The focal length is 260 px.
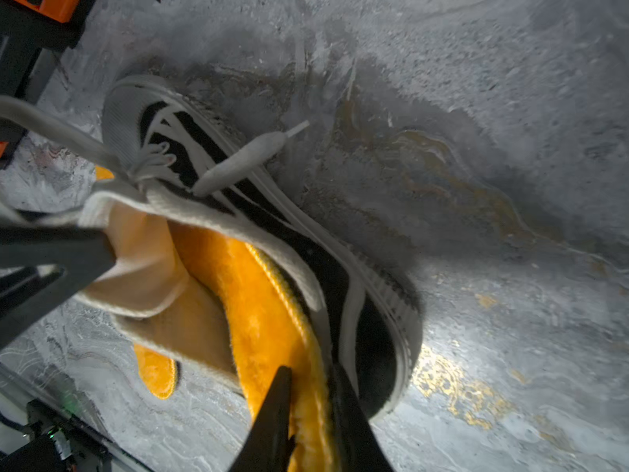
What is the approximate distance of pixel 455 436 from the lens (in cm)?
15.8

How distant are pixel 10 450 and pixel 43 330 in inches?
6.59

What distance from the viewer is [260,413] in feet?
0.235

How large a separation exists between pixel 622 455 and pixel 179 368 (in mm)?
307

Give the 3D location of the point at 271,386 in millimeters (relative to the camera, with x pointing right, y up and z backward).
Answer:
(-13, -43, -82)

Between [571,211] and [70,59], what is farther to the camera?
[70,59]

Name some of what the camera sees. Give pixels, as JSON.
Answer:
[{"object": "orange fleecy insole", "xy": [268, 311]}]

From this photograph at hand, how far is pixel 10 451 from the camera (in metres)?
0.379

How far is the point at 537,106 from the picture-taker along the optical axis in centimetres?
12.7

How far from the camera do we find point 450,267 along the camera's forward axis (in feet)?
0.492

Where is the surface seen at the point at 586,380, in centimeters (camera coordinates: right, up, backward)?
(13.1, -6.5, -13.1)

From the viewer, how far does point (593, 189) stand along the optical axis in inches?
4.82

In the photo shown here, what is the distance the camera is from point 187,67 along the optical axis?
0.702 ft

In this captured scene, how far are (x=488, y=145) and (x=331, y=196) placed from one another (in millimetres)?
90

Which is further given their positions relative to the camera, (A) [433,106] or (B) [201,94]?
(B) [201,94]

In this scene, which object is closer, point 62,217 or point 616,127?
point 62,217

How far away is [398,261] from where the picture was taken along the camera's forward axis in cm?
16.1

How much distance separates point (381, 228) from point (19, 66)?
390 millimetres
